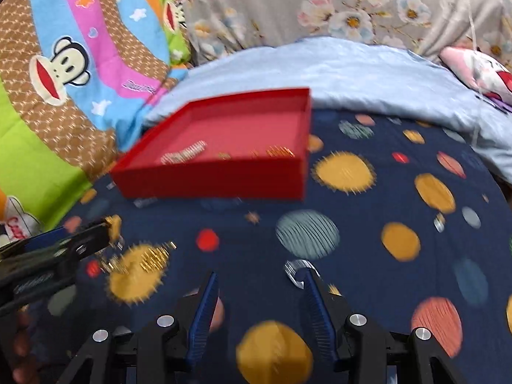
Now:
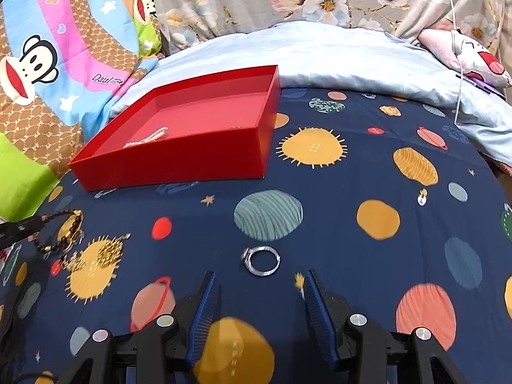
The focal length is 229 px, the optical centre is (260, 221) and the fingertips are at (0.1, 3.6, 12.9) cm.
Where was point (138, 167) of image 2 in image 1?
[182, 182]
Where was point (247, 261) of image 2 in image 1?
[291, 276]
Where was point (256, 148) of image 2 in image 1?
[296, 175]
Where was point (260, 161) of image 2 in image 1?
[301, 186]
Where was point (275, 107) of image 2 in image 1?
[308, 129]
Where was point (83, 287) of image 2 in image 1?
[126, 290]
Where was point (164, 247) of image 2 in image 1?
[211, 258]
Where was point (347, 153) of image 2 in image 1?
[377, 181]
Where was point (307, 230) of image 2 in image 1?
[342, 250]
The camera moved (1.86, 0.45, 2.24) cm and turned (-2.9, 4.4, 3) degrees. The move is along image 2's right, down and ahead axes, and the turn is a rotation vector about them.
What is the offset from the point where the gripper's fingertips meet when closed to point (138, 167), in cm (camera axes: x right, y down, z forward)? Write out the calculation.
Match in image 1: (182, 182)
Lens distortion: too large to triangulate
Depth: about 19.3 cm
Right of the camera: about -11.8 cm
Down from the camera: about -5.2 cm
From the fingertips = (right, down, depth) - fingertips = (-11.8, -5.2, 19.3) - (0.1, 3.6, 12.9) = (-11.9, -8.8, 6.4) cm
Between the fingers? no
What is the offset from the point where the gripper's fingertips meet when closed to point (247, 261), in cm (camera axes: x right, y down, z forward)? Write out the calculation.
Match in image 1: (291, 276)
Lens distortion: small
With the camera's turn undone = (291, 276) rotated by (2.9, -4.4, -3) degrees = (275, 262)
Shift in x = 275 - 247 = 28 px
Pixels from centre = 275 - 260 = 15 px
Depth = (focal length * move right - pixels from centre * move ahead) / shift = (229 * 1.86 - 15 * 2.24) / 28 = (425.94 - 33.6) / 28 = 392.34 / 28 = 14.0 cm
Right of the camera = (x - centre x) * depth / focal length = (247 - 260) * 14.0 / 229 = -0.8 cm
Down from the camera = (y - centre y) * depth / focal length = (261 - 221) * 14.0 / 229 = 2.4 cm
From the fingertips = (right, down, depth) - fingertips = (-0.8, 2.4, 14.0) - (0.1, 3.6, 12.9) = (-0.9, -1.2, 1.1) cm
Between the fingers? maybe
